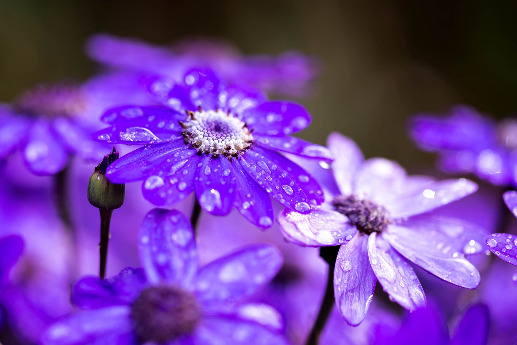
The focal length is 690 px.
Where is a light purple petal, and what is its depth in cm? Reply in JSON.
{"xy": [433, 255], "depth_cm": 11.0}
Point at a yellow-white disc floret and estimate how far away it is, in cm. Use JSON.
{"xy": [216, 133], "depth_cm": 11.5}
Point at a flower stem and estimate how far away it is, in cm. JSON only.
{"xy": [104, 240], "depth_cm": 10.7}
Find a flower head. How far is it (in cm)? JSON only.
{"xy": [215, 148], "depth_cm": 11.3}
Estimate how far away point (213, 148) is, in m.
0.113
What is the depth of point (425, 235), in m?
0.116
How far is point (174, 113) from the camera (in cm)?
11.9
